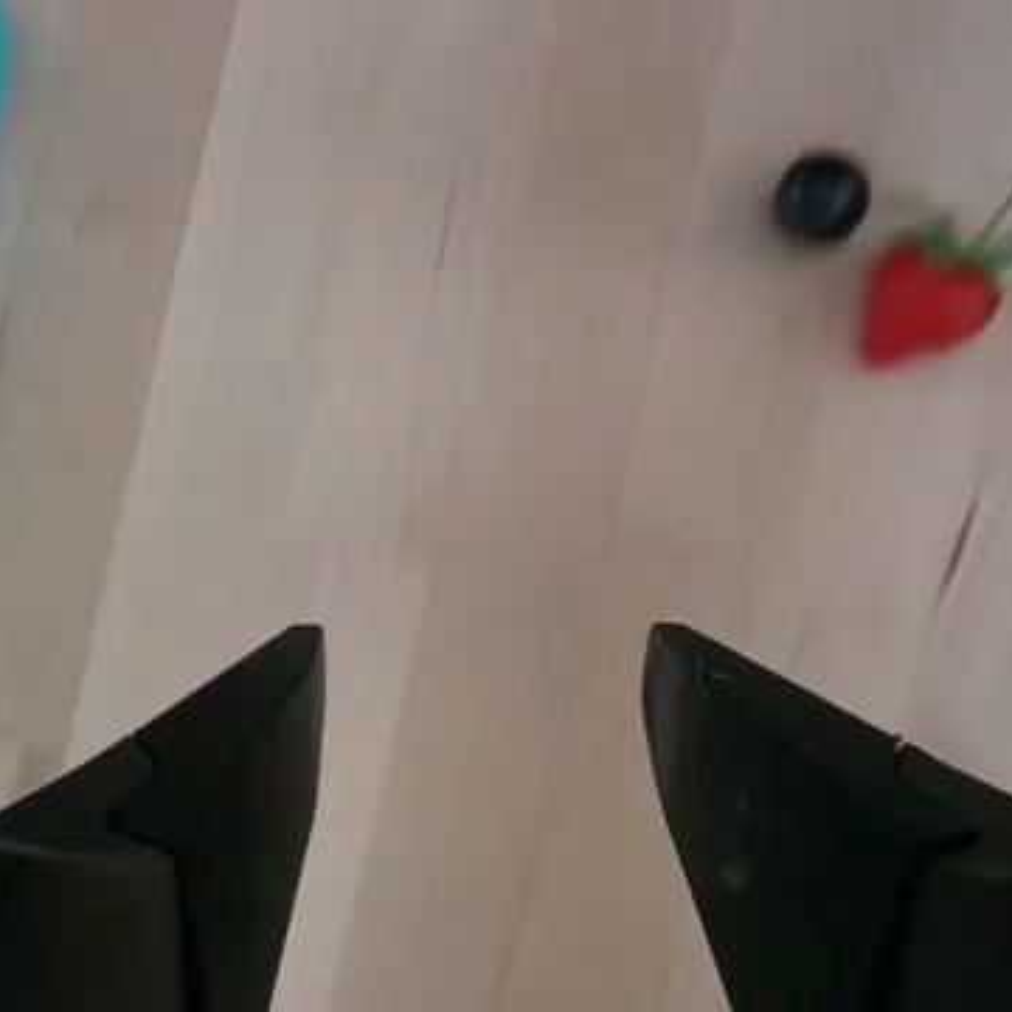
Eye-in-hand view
(1) Checking: how far is the strawberry located at (934, 285) from the small dark round fruit located at (822, 195)? Report lengths in mm. Leave out the unit.
Solution: 38
(2) What depth does the camera see the strawberry located at (934, 285) at? Report lengths in mm. Leave out the unit.
Solution: 236
(3) To grasp the small dark round fruit located at (822, 195), what opening width is needed? Report lengths in mm. Leave out the unit.
Solution: 25
(4) Can you tell how far the small dark round fruit located at (822, 195) is from the camera? Report lengths in mm. Leave out the unit.
Solution: 244
